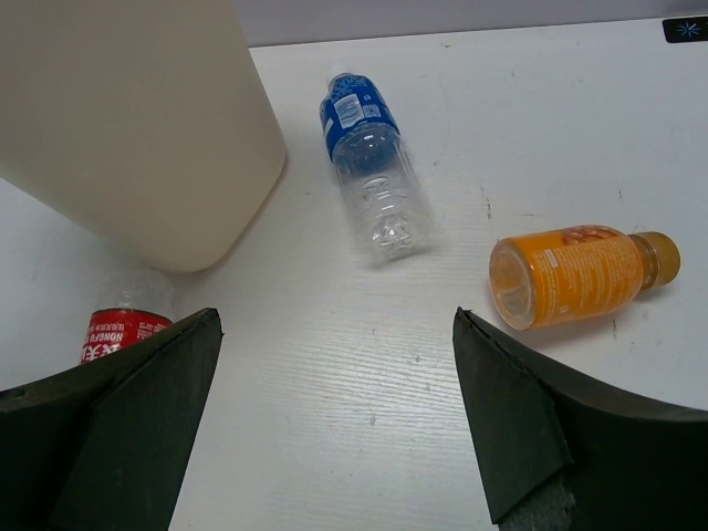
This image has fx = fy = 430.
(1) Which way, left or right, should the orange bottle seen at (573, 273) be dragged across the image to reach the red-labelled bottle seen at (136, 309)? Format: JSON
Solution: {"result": "left"}
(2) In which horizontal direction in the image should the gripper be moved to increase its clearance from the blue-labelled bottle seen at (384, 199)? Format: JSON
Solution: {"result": "left"}
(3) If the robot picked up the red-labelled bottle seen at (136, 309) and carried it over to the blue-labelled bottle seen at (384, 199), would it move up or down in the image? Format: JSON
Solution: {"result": "up"}
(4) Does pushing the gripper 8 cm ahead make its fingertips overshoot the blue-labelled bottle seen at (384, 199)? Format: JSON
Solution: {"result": false}
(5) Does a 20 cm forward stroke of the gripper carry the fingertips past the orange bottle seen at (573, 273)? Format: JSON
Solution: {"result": true}
